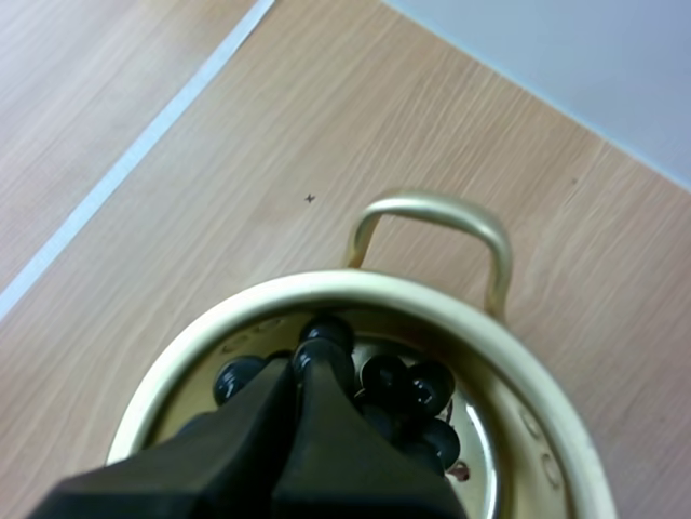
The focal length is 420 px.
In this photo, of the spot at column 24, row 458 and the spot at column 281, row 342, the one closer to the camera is the spot at column 281, row 342.
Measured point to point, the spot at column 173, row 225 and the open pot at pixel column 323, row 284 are 5.2 inches apart.
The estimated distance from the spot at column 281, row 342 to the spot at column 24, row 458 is 7.1 inches.
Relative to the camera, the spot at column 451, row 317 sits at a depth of 5.2 inches.
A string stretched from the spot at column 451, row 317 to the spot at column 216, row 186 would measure 6.4 inches.
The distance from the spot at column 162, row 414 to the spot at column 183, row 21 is 9.4 inches.
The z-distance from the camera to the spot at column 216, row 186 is 9.3 inches.
